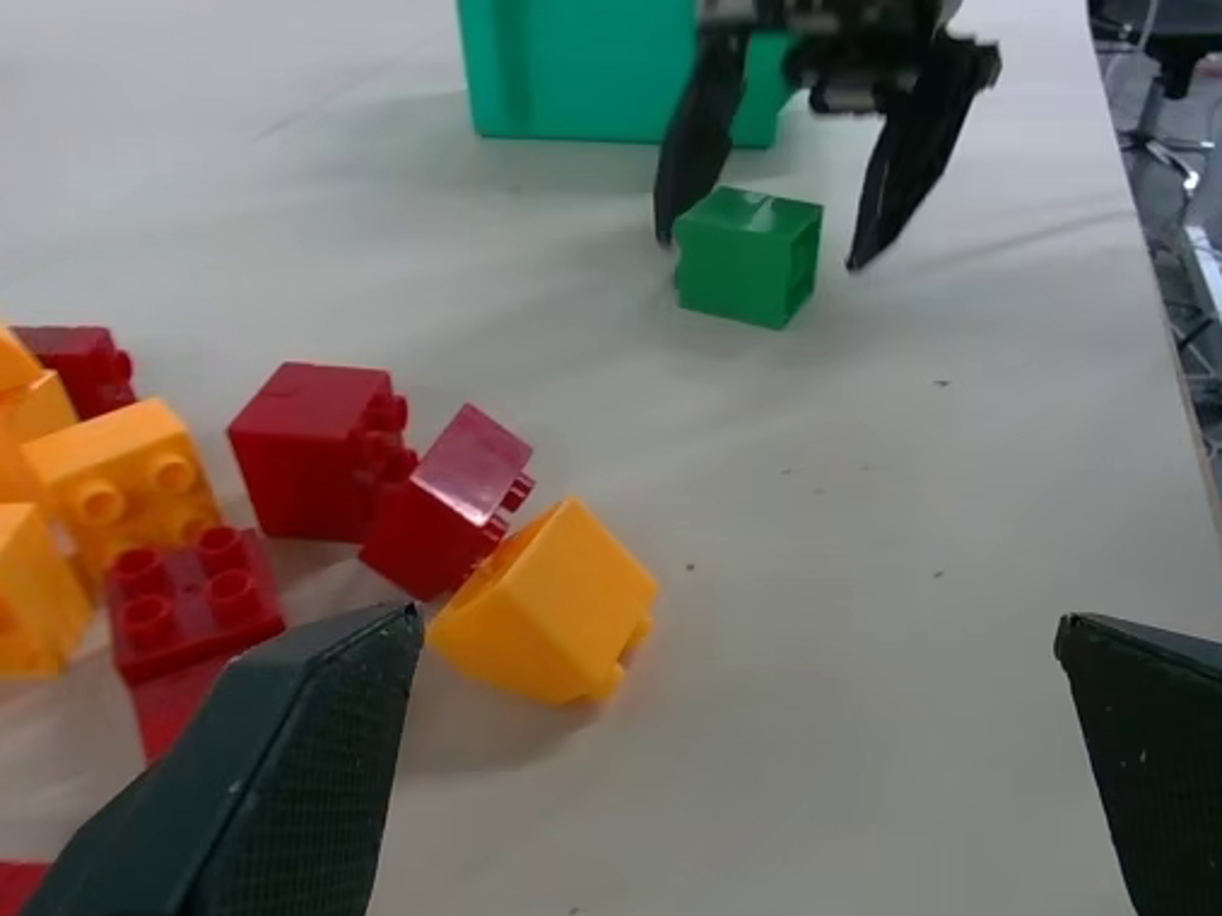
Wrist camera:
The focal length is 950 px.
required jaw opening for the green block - 4.6 centimetres
